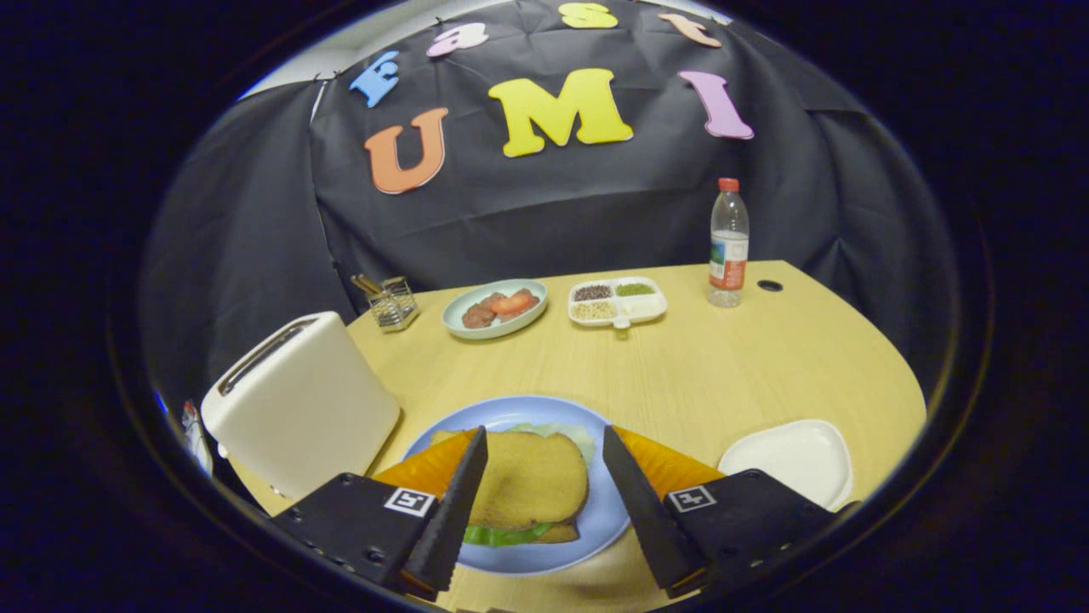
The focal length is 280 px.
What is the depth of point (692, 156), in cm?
54.9
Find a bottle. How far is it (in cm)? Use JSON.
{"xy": [728, 247], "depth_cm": 34.7}
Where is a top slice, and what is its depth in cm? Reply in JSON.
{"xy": [527, 477], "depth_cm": 16.6}
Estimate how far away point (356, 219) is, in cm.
71.9
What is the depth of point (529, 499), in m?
0.147
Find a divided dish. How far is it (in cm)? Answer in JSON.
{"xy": [617, 300], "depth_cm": 45.7}
